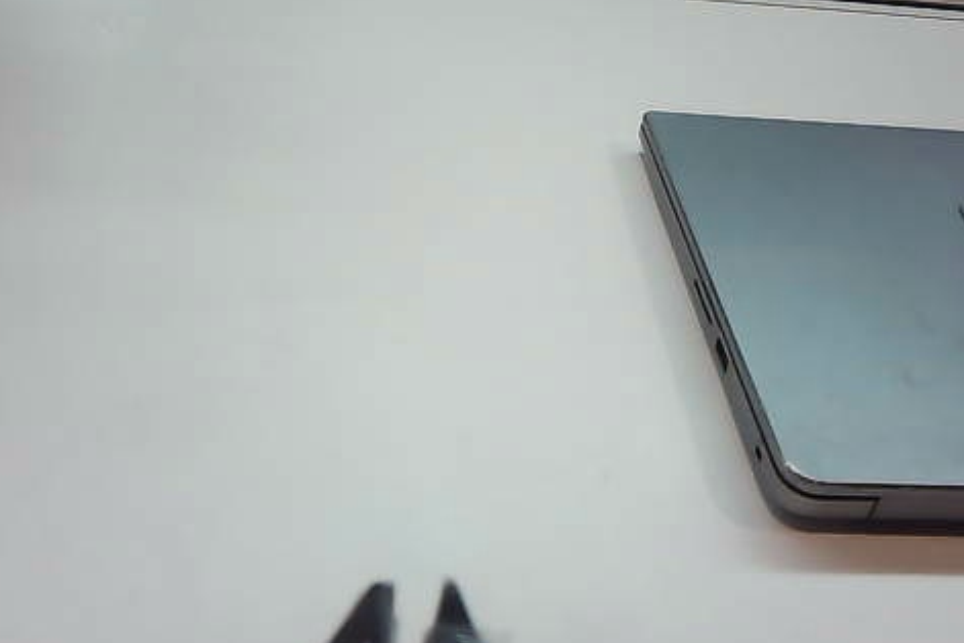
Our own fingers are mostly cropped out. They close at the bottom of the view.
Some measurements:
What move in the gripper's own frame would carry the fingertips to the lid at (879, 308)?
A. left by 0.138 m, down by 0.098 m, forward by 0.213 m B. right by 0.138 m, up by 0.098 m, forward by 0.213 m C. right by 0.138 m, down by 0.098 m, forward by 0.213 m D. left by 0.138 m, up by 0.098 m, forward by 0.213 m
C
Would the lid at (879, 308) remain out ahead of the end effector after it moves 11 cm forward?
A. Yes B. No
A
